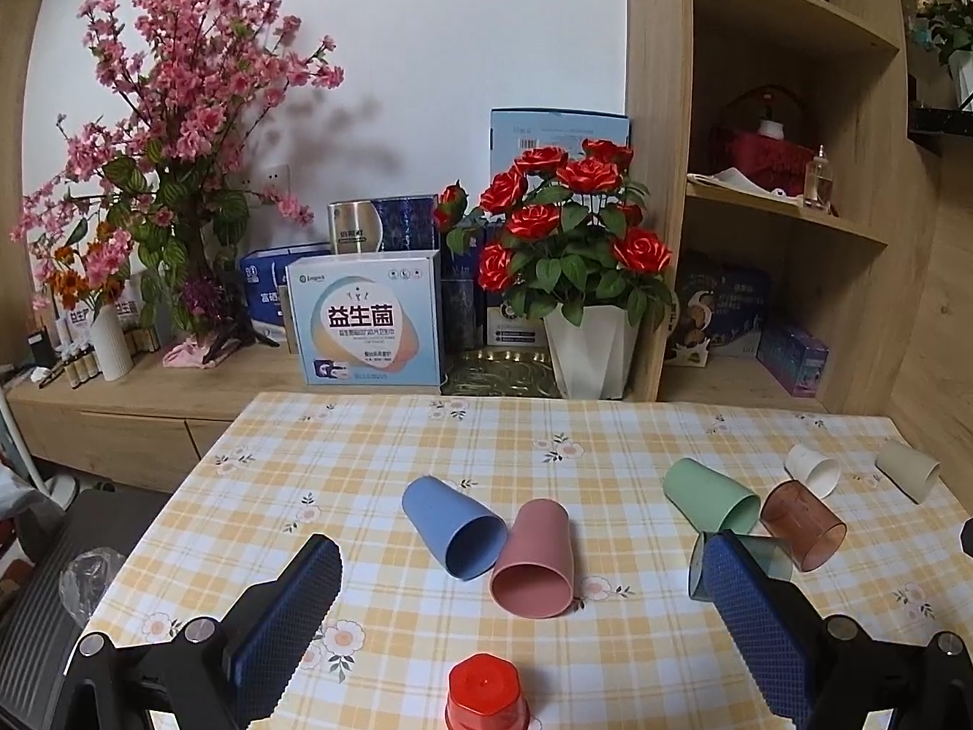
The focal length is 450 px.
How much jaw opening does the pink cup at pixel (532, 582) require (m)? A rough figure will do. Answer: Best guess: 0.06m.
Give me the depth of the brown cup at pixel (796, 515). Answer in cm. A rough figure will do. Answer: I'd say 41cm.
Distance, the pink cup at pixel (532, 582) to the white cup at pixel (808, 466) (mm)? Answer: Roughly 380mm.
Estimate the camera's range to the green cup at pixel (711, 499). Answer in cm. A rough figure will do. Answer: 43cm.
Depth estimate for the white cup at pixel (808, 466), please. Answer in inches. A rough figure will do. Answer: I'd say 19in.
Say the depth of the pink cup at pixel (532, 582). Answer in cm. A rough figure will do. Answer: Looks like 40cm.
